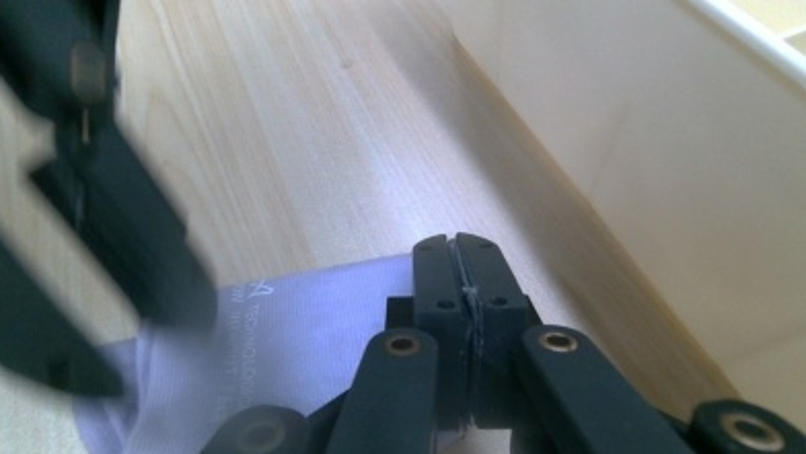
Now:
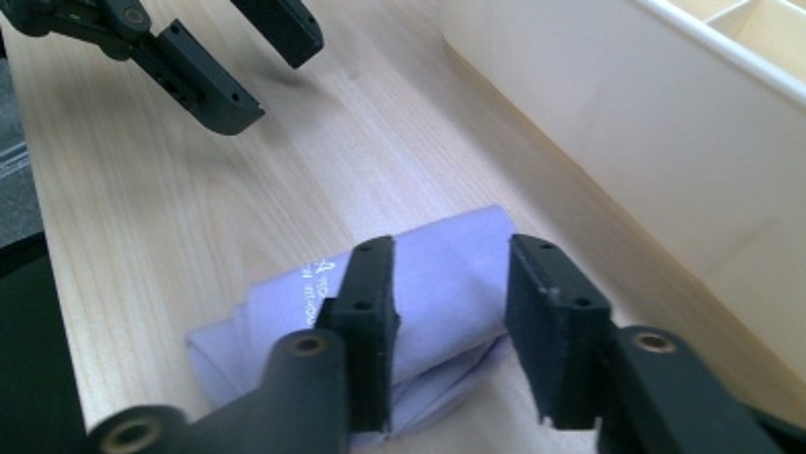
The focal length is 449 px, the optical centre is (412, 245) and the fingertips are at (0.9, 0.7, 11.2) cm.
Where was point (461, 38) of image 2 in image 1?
[470, 32]
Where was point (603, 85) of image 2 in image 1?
[626, 106]
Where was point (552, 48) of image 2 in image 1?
[568, 54]
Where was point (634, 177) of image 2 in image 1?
[650, 225]
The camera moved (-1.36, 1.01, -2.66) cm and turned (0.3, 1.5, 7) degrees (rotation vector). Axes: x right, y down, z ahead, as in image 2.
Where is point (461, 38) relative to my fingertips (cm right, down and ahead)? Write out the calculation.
In image 1: (470, 32)
Lens distortion: small
Corrected for the turn = (470, 32) rotated by (-0.3, -1.5, -7) degrees = (432, 31)
Parallax in x = 432 - 461 = -29 px
Pixels from centre = 432 - 412 = 20 px
Depth = (focal length · move right - pixels from centre · move ahead) / parallax = (449 · (-1.36) - 20 · (-2.66)) / (-29) = (-610.64 - (-53.2)) / (-29) = -557.44 / (-29) = 19.2 cm
Right of the camera = (x - centre x) · depth / focal length = (461 - 412) · 19.2 / 449 = 2.1 cm
Down from the camera = (y - centre y) · depth / focal length = (38 - 245) · 19.2 / 449 = -8.9 cm
From the fingertips = (right, down, depth) - fingertips = (2.1, -8.9, 19.2) - (0.9, 0.7, 11.2) = (1.2, -9.6, 8.0) cm
Would closing now pinch that exact spot? no
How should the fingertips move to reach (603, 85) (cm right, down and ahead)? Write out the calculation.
In image 1: (626, 106)
Lens distortion: small
Corrected for the turn = (626, 106) rotated by (-0.3, -1.5, -7) degrees = (593, 86)
Parallax in x = 593 - 603 = -10 px
Pixels from centre = 593 - 412 = 181 px
Depth = (focal length · move right - pixels from centre · move ahead) / parallax = (449 · (-1.36) - 181 · (-2.66)) / (-10) = (-610.64 - (-481.46)) / (-10) = -129.18 / (-10) = 12.9 cm
Right of the camera = (x - centre x) · depth / focal length = (603 - 412) · 12.9 / 449 = 5.5 cm
Down from the camera = (y - centre y) · depth / focal length = (85 - 245) · 12.9 / 449 = -4.6 cm
From the fingertips = (right, down, depth) - fingertips = (5.5, -4.6, 12.9) - (0.9, 0.7, 11.2) = (4.6, -5.3, 1.7) cm
Would closing now pinch that exact spot? no
